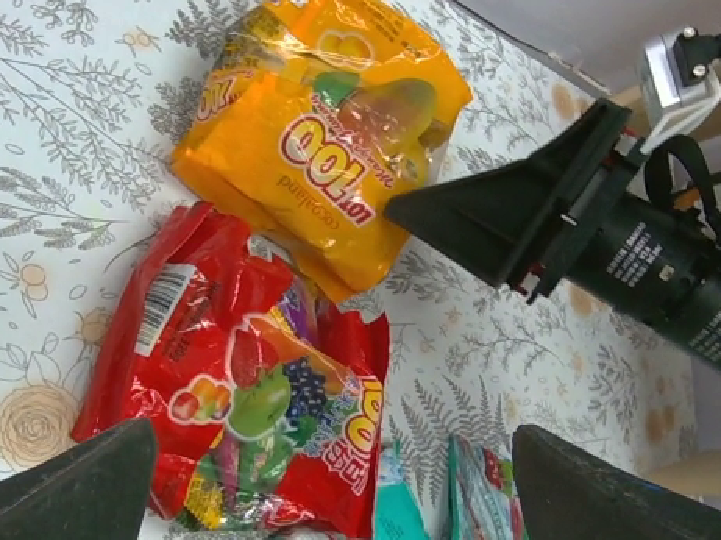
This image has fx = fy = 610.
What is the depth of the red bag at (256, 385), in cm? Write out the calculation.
Physical span ≈ 14.2 cm
Edge pixels: (109, 333), (378, 429)
Apparent span = sqrt((378 - 109)^2 + (429 - 333)^2) = 286 px
Distance = focal length * physical span / apparent span = 610 * 14.2 / 286 = 30.3 cm
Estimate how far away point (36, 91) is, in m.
0.30
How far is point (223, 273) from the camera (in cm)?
28.2
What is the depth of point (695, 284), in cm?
30.0
